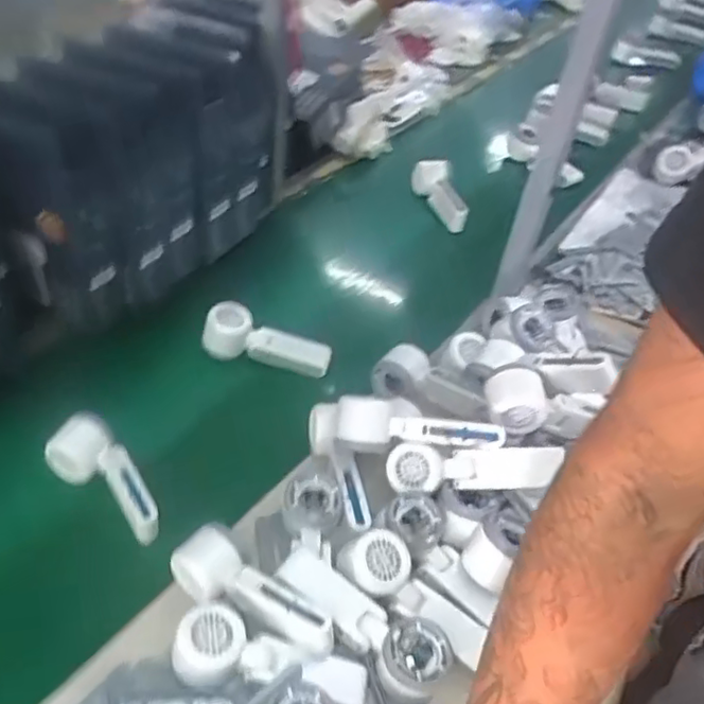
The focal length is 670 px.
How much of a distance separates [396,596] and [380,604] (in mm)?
20

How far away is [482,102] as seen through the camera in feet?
5.830

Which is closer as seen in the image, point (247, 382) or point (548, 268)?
point (247, 382)

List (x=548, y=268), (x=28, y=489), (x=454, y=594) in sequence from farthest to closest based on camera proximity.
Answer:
(x=548, y=268), (x=28, y=489), (x=454, y=594)

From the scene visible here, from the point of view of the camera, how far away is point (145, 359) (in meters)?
0.841

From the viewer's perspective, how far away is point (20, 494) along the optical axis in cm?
67.7

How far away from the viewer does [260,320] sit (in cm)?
126.9

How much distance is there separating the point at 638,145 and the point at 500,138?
452mm

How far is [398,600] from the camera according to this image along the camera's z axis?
0.607 metres

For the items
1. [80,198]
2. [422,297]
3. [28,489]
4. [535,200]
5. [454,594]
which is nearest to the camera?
[454,594]

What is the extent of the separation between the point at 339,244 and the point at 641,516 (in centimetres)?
104.7

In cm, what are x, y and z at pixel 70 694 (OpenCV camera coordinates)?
(-23.4, 28.5, 51.6)

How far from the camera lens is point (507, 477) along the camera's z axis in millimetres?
667

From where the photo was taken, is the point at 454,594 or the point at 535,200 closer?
the point at 454,594

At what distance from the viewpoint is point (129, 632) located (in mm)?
566

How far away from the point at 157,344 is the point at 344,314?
61.4cm

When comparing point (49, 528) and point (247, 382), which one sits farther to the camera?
point (247, 382)

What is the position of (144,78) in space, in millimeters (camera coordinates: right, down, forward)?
(-236, -307, 759)

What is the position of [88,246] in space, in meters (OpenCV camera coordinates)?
(-0.330, -0.131, 0.816)

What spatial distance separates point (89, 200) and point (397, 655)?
611mm

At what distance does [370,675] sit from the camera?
56.1 centimetres

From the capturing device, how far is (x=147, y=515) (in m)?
0.635

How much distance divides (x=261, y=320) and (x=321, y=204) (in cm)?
24.4
